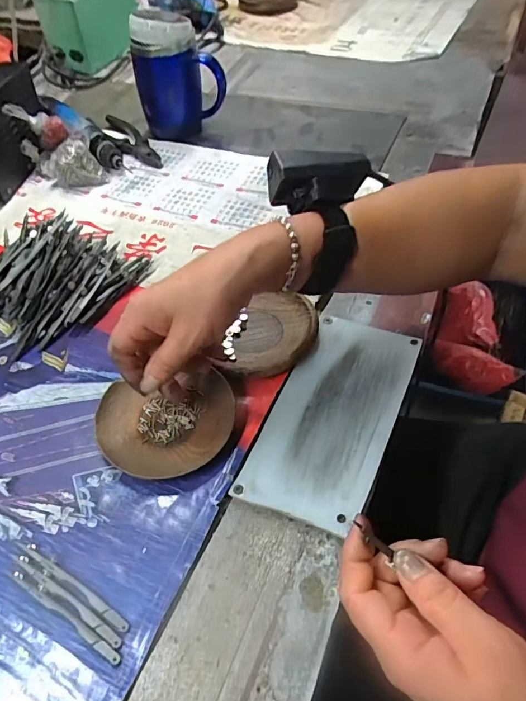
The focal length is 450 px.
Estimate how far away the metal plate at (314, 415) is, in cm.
36.7
